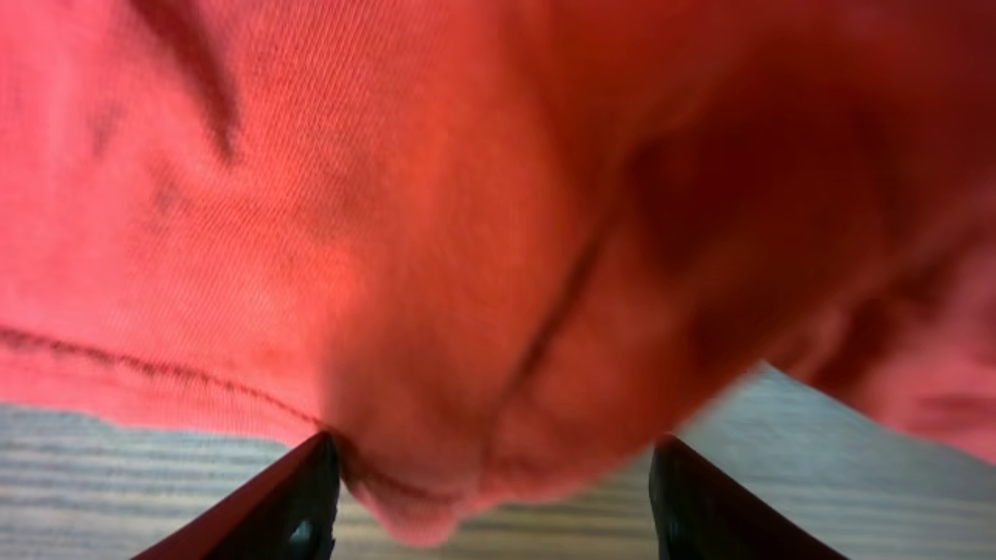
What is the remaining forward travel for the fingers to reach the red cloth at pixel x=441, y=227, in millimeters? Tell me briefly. 13 mm in the pointing direction.
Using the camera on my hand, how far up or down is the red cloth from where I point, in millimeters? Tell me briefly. Estimate: 41 mm up.
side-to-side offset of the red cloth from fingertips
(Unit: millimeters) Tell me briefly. I'd say 9 mm left.
